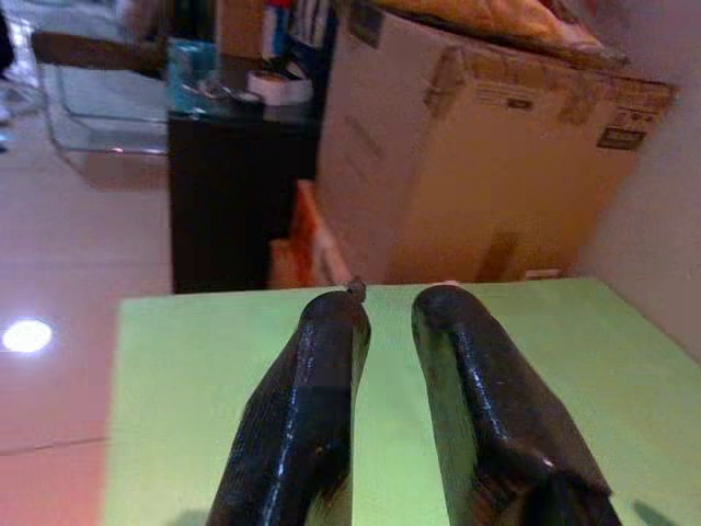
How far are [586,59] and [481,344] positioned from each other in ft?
1.75

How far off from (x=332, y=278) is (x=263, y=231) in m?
0.27

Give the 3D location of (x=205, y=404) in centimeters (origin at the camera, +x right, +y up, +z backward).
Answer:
(-11.5, -10.5, -33.9)

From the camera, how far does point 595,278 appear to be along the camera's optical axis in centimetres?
64.5

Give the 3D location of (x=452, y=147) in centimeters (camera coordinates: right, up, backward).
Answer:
(10.4, 12.8, -47.5)

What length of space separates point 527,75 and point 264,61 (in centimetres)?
76.0

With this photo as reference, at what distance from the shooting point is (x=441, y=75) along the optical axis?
1.446ft

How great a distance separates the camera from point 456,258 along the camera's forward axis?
58.3 cm

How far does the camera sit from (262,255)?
940 millimetres

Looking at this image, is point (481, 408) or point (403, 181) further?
point (403, 181)

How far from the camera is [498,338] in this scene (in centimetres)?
7.5

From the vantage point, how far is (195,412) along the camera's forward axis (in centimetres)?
33.2

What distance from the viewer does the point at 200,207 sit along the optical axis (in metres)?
0.84

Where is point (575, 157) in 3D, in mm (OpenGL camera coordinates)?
(270, 136, -543)

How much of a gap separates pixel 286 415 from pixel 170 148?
810 millimetres

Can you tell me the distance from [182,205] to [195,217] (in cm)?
3.3

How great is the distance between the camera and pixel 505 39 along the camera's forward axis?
0.51m

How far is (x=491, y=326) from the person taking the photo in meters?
0.08

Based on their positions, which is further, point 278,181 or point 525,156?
point 278,181

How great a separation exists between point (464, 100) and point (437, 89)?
0.03 metres

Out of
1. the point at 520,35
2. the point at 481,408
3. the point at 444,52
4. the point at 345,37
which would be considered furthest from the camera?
the point at 345,37

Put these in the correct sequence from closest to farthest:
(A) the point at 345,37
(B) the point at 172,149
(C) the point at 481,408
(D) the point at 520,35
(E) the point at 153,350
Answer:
(C) the point at 481,408 → (E) the point at 153,350 → (D) the point at 520,35 → (A) the point at 345,37 → (B) the point at 172,149

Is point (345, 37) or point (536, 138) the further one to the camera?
point (345, 37)
